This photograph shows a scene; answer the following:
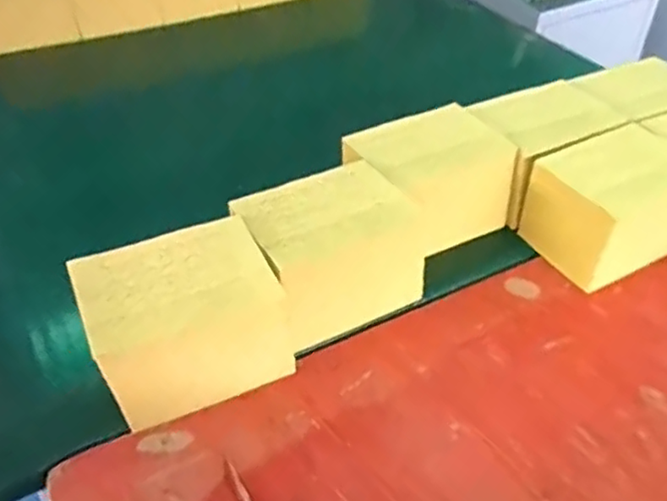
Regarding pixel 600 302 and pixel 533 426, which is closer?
pixel 533 426

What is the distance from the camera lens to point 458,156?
0.675 metres

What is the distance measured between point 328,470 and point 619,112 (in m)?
0.551

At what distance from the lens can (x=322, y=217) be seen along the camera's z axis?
2.077 feet

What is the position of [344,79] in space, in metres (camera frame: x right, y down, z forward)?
(0.026, -0.403, 1.534)

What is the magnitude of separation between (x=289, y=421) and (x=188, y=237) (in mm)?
193

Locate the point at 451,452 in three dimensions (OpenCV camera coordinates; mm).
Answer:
(103, 178, 570)

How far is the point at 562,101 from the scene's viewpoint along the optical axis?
2.648 feet

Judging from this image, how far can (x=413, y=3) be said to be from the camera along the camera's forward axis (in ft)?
4.991

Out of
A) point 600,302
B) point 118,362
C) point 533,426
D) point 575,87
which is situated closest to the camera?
point 118,362

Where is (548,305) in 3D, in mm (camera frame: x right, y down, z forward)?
(235, 61, 709)

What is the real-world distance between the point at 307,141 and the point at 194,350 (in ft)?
3.480

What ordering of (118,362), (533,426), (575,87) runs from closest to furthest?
(118,362) → (533,426) → (575,87)

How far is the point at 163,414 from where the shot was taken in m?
0.589

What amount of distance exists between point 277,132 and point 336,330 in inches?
36.85

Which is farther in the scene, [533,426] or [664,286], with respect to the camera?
[664,286]

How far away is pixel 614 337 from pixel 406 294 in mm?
218

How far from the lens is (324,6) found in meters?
1.396

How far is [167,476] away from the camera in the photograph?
0.553m

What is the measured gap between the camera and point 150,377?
1.842ft

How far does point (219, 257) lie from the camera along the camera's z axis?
0.587 m

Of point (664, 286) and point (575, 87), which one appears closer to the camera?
point (664, 286)

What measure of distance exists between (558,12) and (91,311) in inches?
65.29
